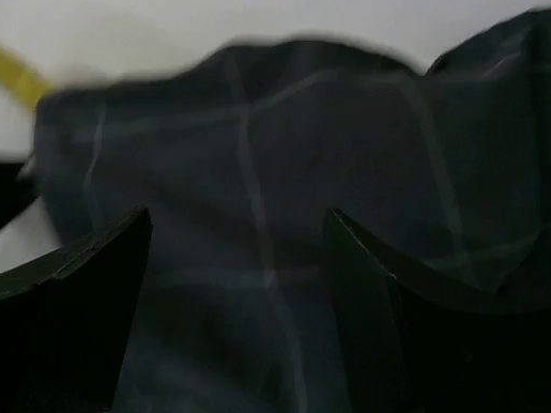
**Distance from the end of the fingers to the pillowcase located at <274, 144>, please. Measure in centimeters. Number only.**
13.9

